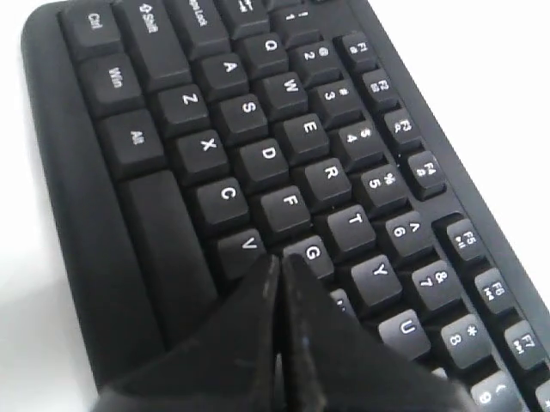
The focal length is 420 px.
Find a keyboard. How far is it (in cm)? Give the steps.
Position in the image: (216, 133)
Edge pixels: (52, 205), (485, 205)
Size in pixels = 485 - 52 = 433 px
True size: about 15.2 cm
Distance from the camera = focal length * true size / size in pixels = 420 * 15.2 / 433 = 14.7 cm
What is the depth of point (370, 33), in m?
0.181
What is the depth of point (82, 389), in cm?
12.7
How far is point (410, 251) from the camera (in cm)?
14.6
